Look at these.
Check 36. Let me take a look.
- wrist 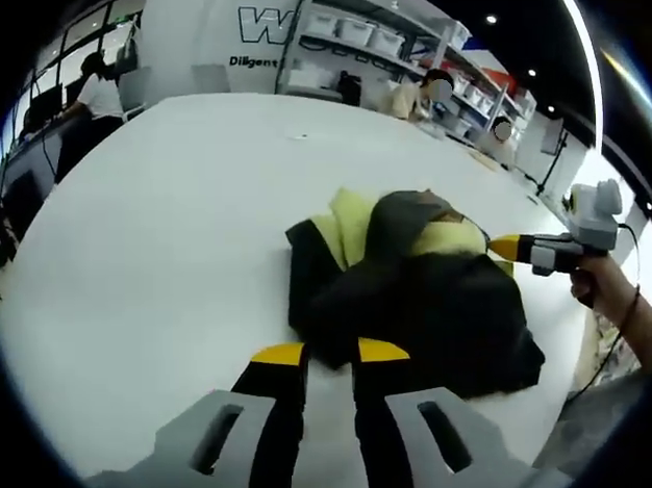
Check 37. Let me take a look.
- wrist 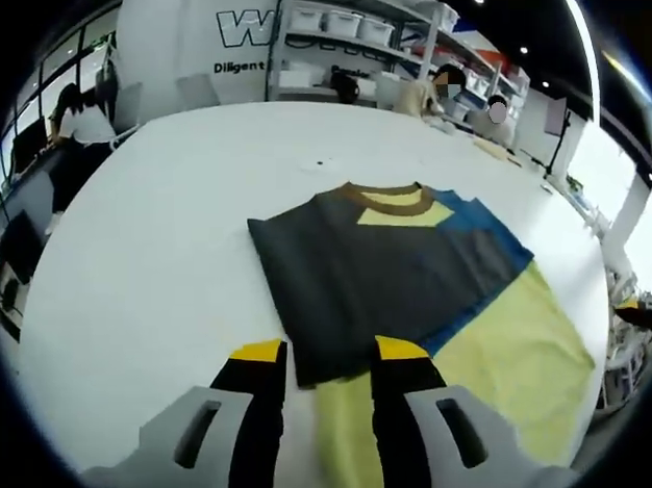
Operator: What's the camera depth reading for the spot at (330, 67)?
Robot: About 1874 mm from the camera.
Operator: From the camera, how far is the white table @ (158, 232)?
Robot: Approximately 181 mm.
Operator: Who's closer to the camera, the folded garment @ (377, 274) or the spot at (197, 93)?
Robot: The nearer one is the folded garment @ (377, 274).
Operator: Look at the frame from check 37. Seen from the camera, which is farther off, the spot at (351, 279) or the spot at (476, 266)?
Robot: Farther: the spot at (476, 266)
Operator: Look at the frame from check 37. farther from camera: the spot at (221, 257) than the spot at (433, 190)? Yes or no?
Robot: no
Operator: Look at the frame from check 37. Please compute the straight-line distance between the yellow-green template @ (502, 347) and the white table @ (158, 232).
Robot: I get 351 mm.
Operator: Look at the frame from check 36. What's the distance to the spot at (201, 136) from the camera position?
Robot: Around 307 mm.
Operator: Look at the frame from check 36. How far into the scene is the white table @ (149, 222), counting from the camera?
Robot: About 157 mm from the camera.
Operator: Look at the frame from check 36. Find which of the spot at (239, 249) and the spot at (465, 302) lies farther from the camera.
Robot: The spot at (239, 249) is the more distant one.
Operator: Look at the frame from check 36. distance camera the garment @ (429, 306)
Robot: Maybe 125 mm.
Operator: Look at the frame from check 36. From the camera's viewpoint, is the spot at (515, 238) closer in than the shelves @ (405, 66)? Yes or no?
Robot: yes
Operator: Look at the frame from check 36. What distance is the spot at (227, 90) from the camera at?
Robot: 1431 mm, roughly.
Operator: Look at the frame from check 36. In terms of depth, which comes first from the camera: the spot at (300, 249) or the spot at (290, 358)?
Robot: The spot at (290, 358) is nearer.
